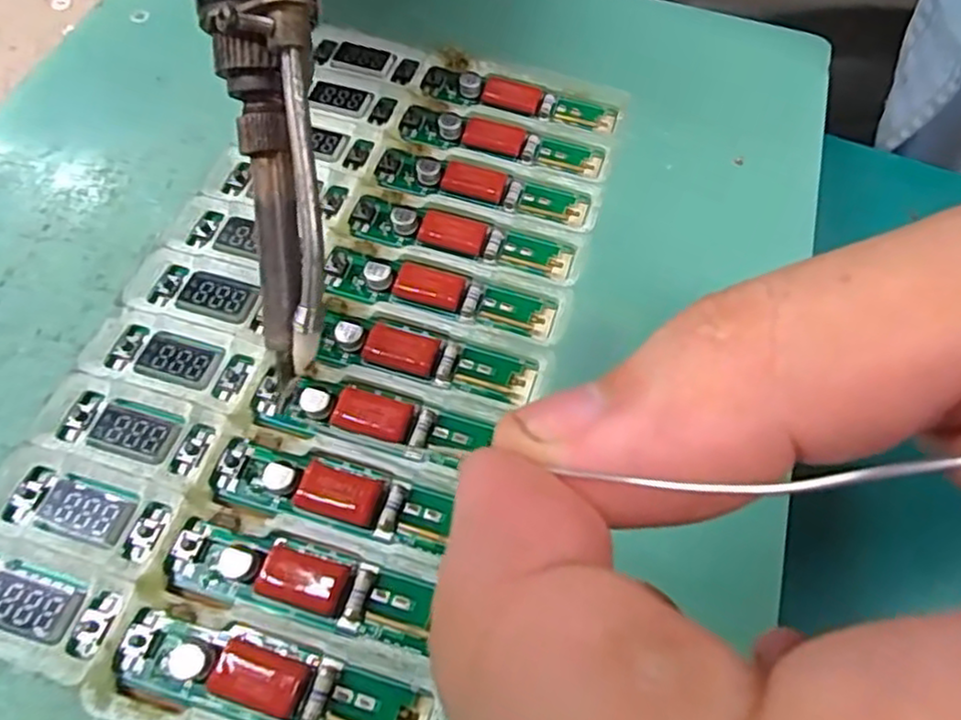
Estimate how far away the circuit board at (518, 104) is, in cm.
20.6
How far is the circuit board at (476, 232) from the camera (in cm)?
17.8
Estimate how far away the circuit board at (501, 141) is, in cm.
19.6
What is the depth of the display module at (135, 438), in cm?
14.6
